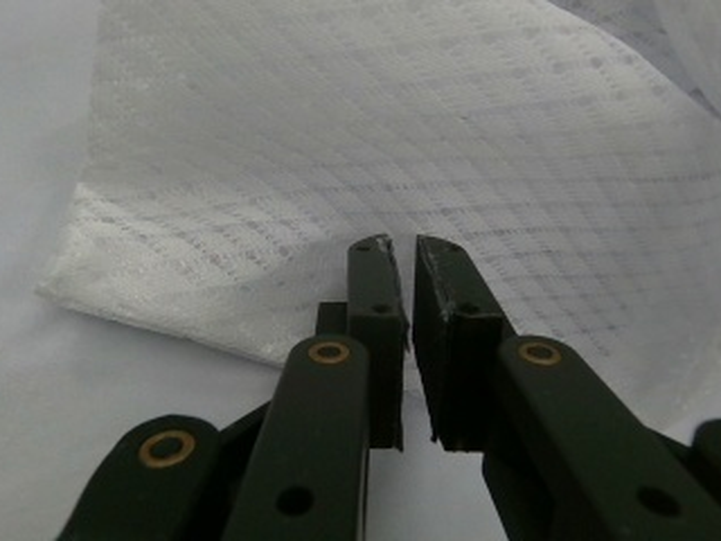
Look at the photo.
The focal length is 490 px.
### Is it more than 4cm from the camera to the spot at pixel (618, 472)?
yes

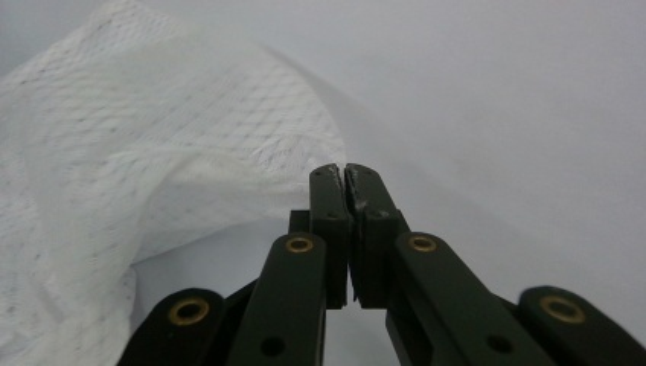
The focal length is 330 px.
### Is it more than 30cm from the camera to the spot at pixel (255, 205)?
no

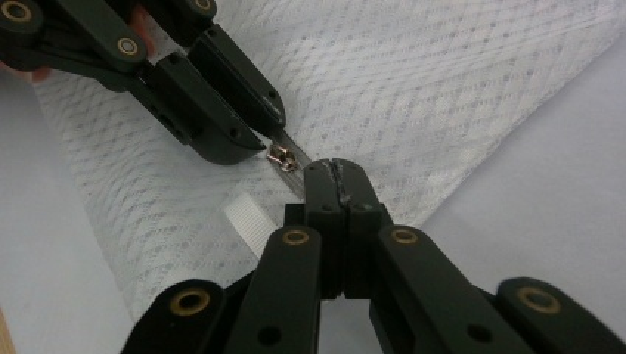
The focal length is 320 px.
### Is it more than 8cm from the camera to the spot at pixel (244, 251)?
yes

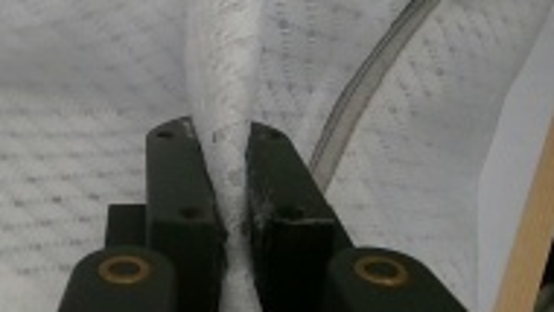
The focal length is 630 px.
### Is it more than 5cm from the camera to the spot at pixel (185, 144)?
yes

